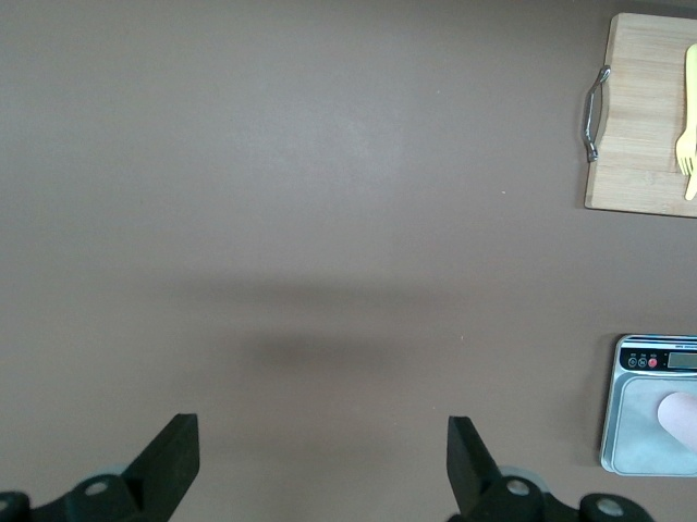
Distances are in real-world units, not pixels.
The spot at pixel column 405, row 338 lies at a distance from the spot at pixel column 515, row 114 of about 32.3 cm.
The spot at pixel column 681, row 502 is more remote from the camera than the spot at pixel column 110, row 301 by 9.4 cm.
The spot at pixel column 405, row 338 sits 56.8 cm from the camera.
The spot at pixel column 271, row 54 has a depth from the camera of 50.7 cm.
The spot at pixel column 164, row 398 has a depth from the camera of 55.9 cm.
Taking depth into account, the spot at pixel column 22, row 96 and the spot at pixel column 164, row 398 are 40.9 cm apart.
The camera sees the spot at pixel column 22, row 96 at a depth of 49.6 cm.
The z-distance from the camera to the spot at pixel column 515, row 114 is 53.5 cm.
